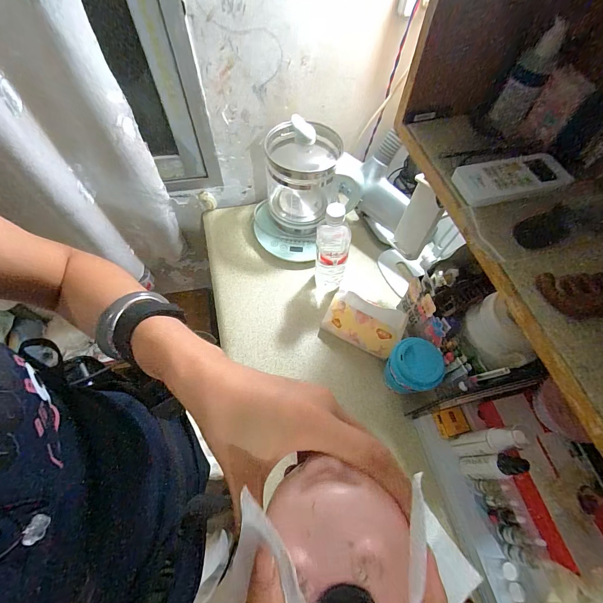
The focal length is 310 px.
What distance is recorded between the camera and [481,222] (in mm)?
336

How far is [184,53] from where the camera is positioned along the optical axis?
527mm

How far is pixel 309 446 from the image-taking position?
192 mm

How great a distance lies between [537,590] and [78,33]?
100.4 cm

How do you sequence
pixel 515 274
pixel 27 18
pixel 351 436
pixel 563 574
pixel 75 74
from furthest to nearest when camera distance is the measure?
pixel 75 74
pixel 27 18
pixel 563 574
pixel 515 274
pixel 351 436

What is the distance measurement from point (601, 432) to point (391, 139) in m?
0.538

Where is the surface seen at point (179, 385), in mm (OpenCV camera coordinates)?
(-86, 59, 221)

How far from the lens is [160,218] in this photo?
778mm

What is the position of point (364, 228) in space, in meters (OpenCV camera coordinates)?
(0.151, -0.176, 0.757)

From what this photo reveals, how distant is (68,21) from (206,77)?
19.5 centimetres

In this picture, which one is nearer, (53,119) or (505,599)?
(505,599)

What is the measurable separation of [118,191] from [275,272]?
0.388 m

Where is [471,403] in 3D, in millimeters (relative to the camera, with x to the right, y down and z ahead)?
(269, 162, 495)

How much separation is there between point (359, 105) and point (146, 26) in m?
0.393

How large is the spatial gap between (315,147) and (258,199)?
0.214 metres

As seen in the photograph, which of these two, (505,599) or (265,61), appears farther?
(265,61)

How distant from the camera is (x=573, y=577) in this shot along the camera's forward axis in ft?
1.264

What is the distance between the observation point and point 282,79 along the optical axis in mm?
563

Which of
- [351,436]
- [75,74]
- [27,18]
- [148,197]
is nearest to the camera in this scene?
[351,436]

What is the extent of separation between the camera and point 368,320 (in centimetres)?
57.4

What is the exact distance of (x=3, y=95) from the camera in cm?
47.6

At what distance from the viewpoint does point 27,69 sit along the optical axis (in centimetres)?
48.9
